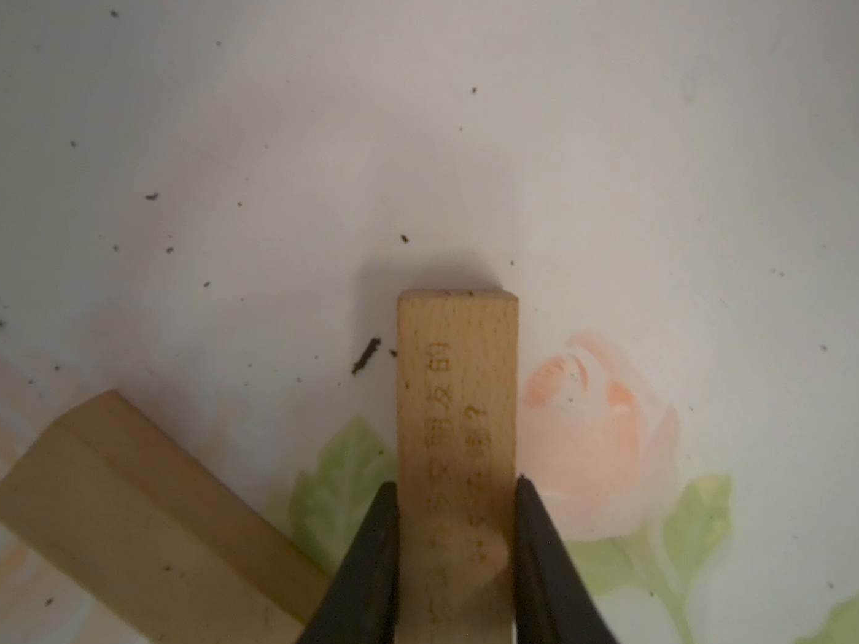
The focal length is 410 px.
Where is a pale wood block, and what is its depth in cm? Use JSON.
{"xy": [458, 329], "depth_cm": 8.1}
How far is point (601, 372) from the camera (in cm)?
10.1
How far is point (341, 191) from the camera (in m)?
0.09
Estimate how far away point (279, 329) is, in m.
0.10
